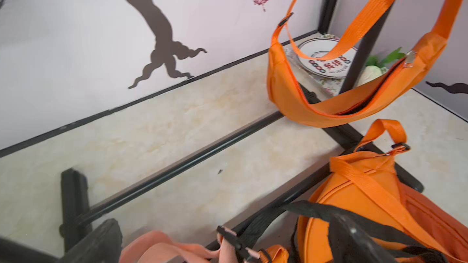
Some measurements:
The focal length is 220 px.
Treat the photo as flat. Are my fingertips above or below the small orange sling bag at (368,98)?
below

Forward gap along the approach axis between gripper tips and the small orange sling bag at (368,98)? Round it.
11 inches

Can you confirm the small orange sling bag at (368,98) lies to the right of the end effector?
yes

